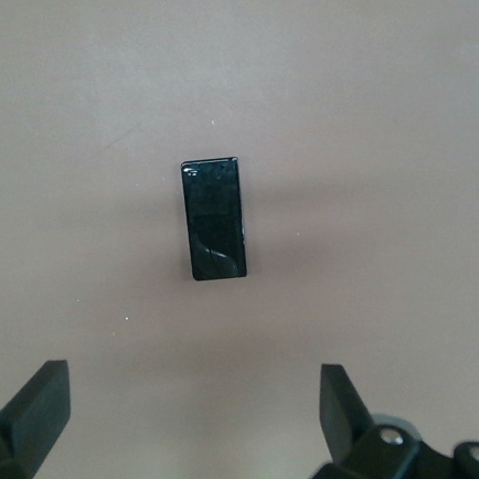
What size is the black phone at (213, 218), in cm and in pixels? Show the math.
True span ≈ 15.8 cm
Edge pixels: (208, 159), (219, 279)
Apparent span = √((219 - 208)² + (279 - 159)²) = 121 px
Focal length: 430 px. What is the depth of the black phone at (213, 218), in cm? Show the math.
Depth = focal length · true span / apparent span = 430 · 15.8 / 121 = 56.1 cm
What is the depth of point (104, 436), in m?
0.62
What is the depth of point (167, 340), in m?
0.59
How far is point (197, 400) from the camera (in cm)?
61.0
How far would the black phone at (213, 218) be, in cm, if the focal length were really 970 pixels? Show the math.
Depth = focal length · true span / apparent span = 970 · 15.8 / 121 = 126.7 cm
